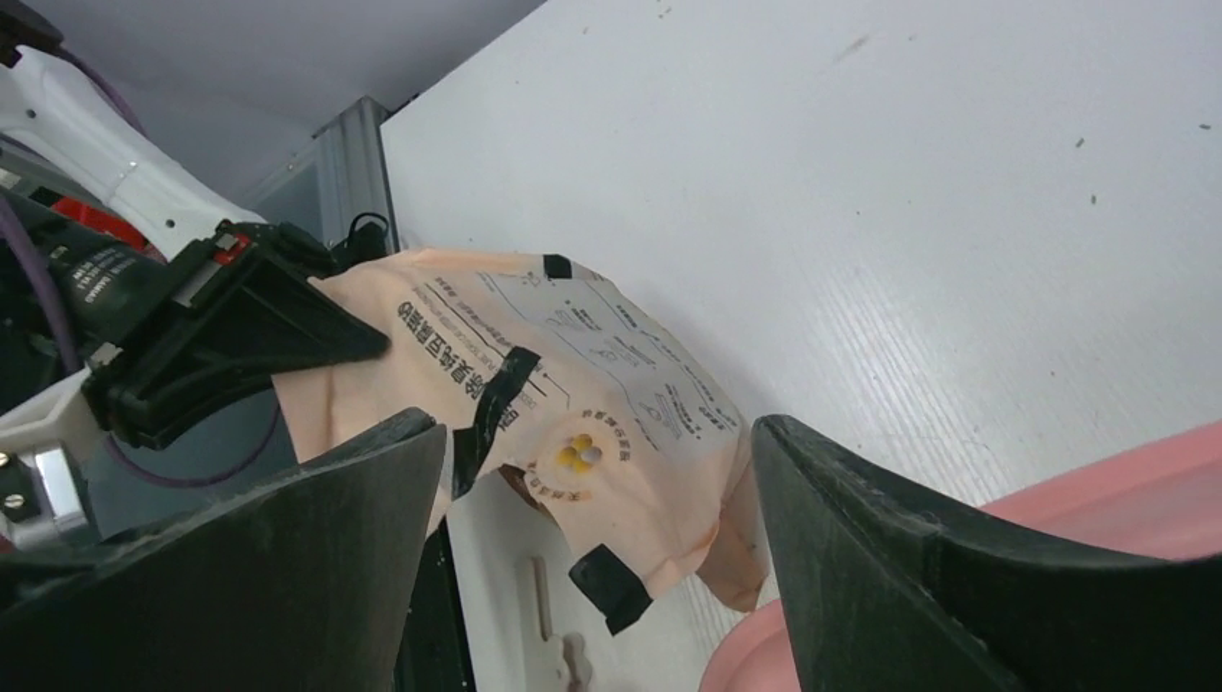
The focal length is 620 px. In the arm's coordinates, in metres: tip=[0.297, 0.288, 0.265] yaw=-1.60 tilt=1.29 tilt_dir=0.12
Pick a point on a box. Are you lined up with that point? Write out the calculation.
Box: at (1139, 490)
Going straight down, the gripper lands at: (805, 520)
Gap right in the image ≈ 0.136 m
Gap up in the image ≈ -0.005 m (measured in the arm's xy plane; from this camera angle, the point appears above the landing spot)
Image right, in the arm's axes = (cos(yaw), sin(yaw)) = (cos(-1.60), sin(-1.60)) = (-0.029, -1.000)
Image up, in the arm's axes = (-sin(yaw), cos(yaw)) = (1.000, -0.029)
Move = gap right · image right + gap up · image up = 0.136 · (-0.029, -1.000) + (-0.005) · (1.000, -0.029) = (-0.009, -0.136) m
New position = tip + move = (0.297, 0.288) + (-0.009, -0.136) = (0.288, 0.152) m
Length of the move = √((-0.009)² + (-0.136)²) = 0.136 m
Lined up (within 0.02 m)? 0.136 ≥ 0.02, so no
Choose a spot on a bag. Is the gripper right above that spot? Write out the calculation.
Bag: at (577, 389)
Going straight down, the gripper lands at: (805, 520)
Gap right in the image ≈ -0.066 m
Gap up in the image ≈ 0.046 m
Image right, in the arm's axes = (cos(yaw), sin(yaw)) = (cos(-1.60), sin(-1.60)) = (-0.029, -1.000)
Image up, in the arm's axes = (-sin(yaw), cos(yaw)) = (1.000, -0.029)
Move = gap right · image right + gap up · image up = -0.066 · (-0.029, -1.000) + 0.046 · (1.000, -0.029) = (0.048, 0.065) m
New position = tip + move = (0.297, 0.288) + (0.048, 0.065) = (0.345, 0.353) m
Length of the move = √(0.048² + 0.065²) = 0.081 m
Lined up (within 0.02 m)? 0.081 ≥ 0.02, so no
